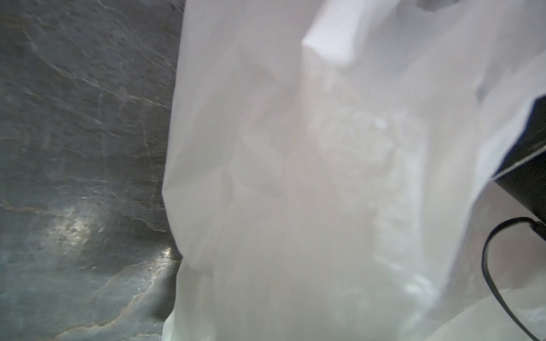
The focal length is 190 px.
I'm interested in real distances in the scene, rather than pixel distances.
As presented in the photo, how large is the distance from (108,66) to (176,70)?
1.09 inches

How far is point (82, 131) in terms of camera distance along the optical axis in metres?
0.08

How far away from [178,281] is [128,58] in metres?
0.12

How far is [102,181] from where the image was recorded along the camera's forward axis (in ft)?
0.30

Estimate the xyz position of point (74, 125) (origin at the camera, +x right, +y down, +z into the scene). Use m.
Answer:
(-0.086, -0.016, 0.083)

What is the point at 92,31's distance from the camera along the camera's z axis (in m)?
0.08

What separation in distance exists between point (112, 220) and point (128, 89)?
60mm

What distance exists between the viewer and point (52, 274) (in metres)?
0.09

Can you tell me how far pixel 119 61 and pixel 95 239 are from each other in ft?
0.26

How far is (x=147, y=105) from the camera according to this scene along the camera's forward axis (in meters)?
0.10

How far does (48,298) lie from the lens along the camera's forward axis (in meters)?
0.09

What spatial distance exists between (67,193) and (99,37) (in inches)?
2.59

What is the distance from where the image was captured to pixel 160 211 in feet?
0.34

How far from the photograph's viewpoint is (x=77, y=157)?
0.279 ft

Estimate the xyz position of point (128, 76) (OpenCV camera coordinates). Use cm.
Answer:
(-6.7, -3.8, 8.9)

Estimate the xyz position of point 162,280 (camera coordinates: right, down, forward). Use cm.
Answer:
(-6.4, 6.3, 11.1)

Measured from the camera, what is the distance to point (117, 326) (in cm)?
10.3

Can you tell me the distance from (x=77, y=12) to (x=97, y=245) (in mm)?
97
